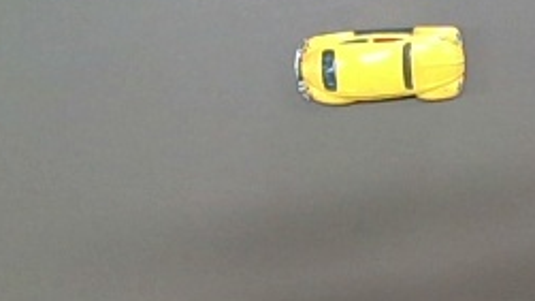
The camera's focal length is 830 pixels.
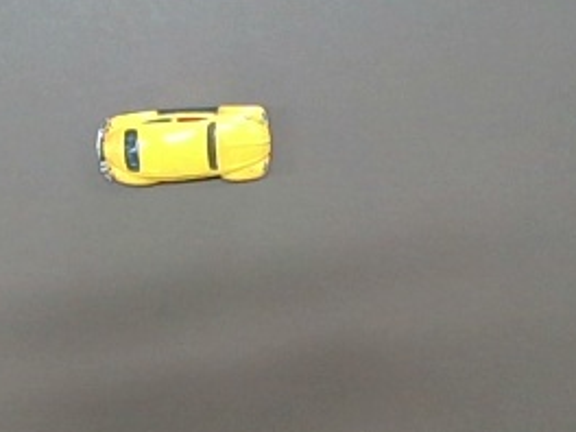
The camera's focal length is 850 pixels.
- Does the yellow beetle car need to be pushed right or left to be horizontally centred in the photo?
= right
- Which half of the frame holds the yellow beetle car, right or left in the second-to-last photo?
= right
